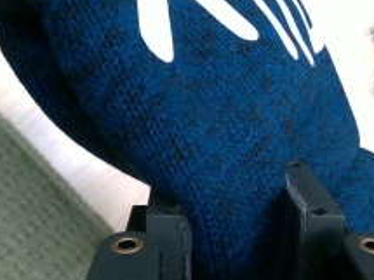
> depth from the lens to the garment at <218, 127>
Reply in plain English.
It's 3.4 in away.
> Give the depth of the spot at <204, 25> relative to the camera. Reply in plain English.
Close to 3.7 in.
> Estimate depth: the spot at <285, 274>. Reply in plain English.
The camera is 3.3 in from the spot at <285, 274>.
